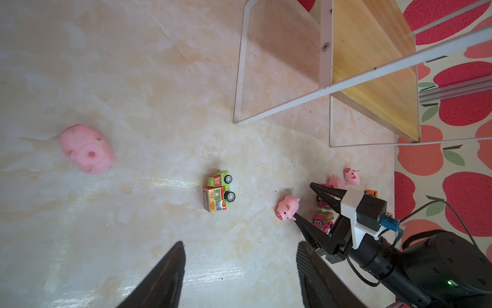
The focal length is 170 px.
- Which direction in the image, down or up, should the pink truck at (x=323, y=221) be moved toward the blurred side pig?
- Up
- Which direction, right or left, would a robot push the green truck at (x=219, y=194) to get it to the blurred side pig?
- Left
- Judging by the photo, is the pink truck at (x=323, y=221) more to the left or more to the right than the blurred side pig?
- Right
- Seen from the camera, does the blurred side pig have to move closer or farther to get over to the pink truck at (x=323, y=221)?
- Farther
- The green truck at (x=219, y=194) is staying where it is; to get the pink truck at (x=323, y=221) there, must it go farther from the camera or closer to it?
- Closer
